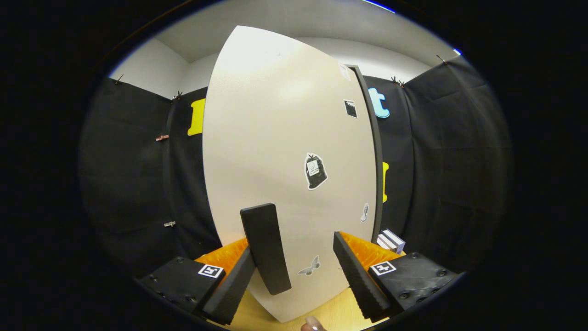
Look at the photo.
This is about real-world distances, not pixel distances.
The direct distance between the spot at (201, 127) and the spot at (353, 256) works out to 106.1 centimeters.
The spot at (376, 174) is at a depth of 32.7 centimeters.
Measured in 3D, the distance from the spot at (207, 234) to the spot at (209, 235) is 1.7 centimeters.
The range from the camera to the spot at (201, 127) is 80.4 centimeters.
